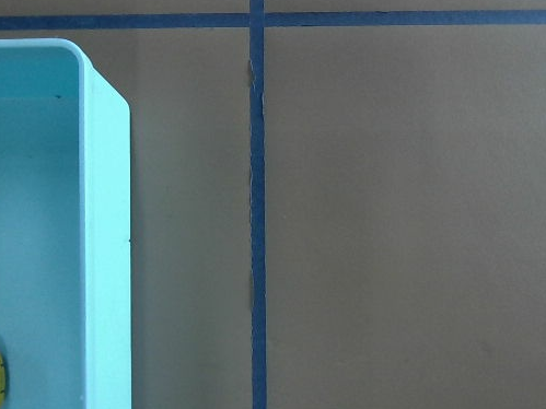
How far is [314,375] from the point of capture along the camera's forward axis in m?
0.362

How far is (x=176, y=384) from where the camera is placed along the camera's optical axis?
364 millimetres

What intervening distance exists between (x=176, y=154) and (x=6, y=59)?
0.122 meters

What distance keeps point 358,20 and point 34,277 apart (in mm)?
291

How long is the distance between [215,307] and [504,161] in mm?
231

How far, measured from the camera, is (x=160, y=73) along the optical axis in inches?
14.13

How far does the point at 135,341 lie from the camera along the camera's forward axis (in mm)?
364

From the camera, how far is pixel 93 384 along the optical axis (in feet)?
0.895

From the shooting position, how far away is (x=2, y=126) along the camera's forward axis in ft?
1.177

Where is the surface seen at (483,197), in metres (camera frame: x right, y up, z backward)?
(0.149, 0.005, -0.356)

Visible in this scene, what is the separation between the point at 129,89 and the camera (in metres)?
0.360

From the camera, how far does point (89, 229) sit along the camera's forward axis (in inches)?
10.49

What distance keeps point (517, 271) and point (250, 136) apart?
0.698 ft

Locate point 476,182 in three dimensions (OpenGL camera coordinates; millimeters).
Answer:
(145, 16, -356)

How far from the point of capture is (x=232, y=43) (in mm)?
357

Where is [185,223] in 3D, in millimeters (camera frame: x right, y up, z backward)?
(-62, -13, -361)

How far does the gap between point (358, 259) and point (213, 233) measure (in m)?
0.104

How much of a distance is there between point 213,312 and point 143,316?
49 millimetres
